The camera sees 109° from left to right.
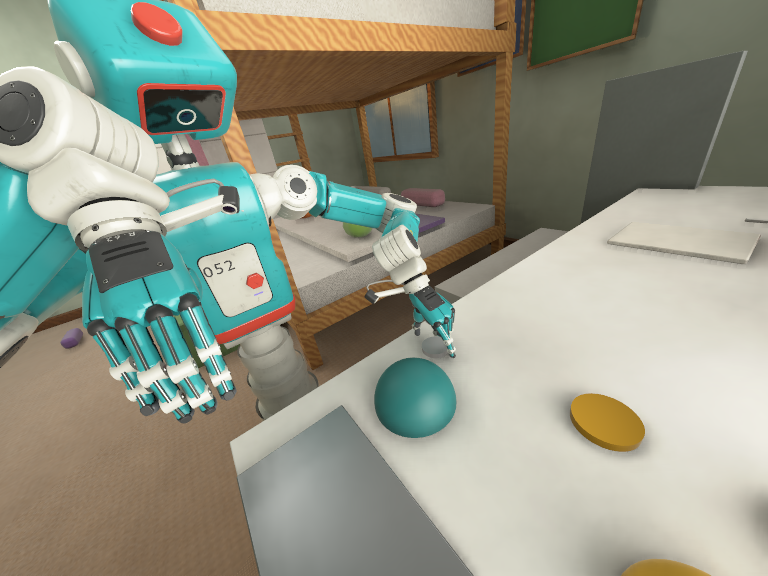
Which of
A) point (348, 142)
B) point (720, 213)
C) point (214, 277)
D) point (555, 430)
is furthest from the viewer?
point (348, 142)

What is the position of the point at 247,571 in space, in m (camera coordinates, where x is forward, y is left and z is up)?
(0.836, 0.413, -0.858)

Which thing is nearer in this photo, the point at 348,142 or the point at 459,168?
the point at 459,168

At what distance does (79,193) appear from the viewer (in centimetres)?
15.3

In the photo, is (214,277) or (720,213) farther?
(720,213)

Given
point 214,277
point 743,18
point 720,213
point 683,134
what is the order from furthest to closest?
point 743,18 → point 683,134 → point 720,213 → point 214,277

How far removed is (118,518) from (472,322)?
4.901ft

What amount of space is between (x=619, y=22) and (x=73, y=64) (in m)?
2.38

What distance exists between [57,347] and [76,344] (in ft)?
0.70

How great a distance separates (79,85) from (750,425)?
0.79 m

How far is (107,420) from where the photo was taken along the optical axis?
4.831 feet

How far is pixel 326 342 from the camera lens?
1.77m

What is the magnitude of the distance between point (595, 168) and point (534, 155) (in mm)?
1249

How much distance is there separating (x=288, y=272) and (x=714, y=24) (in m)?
2.37

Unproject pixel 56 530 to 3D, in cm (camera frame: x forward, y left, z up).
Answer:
(102.6, 121.6, -90.0)

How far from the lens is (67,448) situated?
1351 mm

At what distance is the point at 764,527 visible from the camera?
0.715 feet

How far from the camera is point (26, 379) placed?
1937 millimetres

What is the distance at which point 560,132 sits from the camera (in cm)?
199.3

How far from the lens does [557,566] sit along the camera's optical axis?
217 millimetres

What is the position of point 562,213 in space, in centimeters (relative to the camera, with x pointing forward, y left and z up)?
(219.4, -141.7, 59.2)

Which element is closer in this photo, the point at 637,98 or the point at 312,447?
the point at 312,447

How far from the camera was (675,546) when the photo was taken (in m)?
0.22
